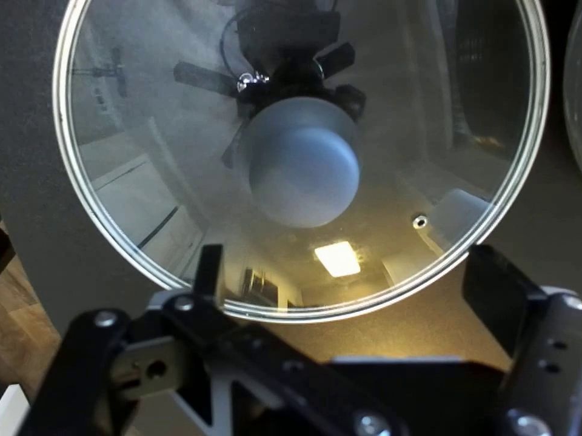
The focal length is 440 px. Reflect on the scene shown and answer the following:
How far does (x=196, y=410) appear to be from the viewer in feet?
0.349

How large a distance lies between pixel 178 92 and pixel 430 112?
0.139m

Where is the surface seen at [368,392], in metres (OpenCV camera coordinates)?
(0.015, 0.033, 0.084)

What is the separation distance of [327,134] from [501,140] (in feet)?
0.394

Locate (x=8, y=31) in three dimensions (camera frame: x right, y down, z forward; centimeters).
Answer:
(-14.3, -9.5, 21.8)

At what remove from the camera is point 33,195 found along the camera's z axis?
26.7 centimetres

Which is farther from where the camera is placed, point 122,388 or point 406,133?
point 406,133

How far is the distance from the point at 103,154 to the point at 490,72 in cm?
21.8

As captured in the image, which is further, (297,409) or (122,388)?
(122,388)

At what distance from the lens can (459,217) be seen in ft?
0.933

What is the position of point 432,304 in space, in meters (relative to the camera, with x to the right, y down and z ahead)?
(0.100, 0.061, 0.321)

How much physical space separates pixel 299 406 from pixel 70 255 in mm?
265

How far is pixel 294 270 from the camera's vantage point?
302 millimetres

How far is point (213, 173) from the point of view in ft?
0.870

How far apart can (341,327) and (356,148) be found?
6.65 inches

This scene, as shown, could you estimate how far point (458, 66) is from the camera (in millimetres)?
237

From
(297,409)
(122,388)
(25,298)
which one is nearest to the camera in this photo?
(297,409)

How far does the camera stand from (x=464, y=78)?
9.48 inches

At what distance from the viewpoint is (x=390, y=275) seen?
1.000 feet

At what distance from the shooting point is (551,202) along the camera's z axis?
0.920 feet

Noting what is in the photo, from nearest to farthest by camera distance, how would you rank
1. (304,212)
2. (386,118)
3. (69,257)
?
(304,212)
(386,118)
(69,257)

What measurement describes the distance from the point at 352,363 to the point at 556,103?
217mm
